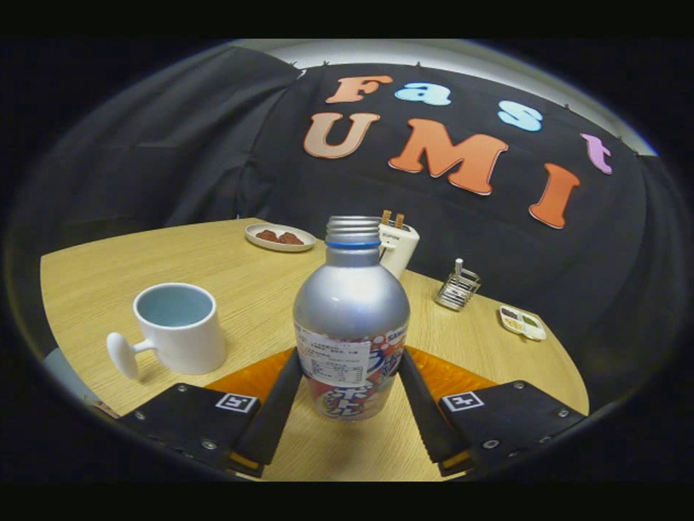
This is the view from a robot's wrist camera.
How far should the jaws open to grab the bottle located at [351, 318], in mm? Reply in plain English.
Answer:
My estimate is 61 millimetres.
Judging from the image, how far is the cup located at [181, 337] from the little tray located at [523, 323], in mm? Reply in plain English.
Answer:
700 millimetres or so.
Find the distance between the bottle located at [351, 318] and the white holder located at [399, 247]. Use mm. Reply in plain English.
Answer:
It's about 433 millimetres.
